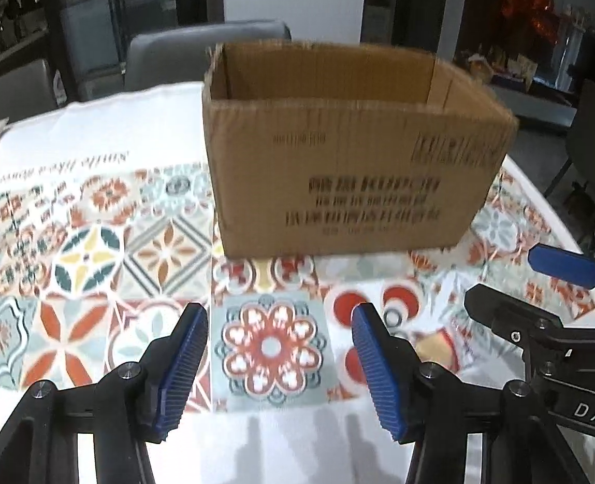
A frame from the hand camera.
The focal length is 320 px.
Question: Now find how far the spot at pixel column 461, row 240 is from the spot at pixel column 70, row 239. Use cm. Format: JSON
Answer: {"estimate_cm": 42.8}

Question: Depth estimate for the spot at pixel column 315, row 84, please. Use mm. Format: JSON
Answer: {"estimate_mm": 298}

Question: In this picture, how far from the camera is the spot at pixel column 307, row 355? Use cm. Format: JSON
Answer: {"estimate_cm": 23.0}

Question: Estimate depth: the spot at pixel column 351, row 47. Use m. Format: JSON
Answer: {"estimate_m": 0.270}

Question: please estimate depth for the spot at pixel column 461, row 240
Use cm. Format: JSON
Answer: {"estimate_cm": 31.3}

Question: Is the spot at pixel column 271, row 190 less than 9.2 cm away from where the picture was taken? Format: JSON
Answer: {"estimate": false}

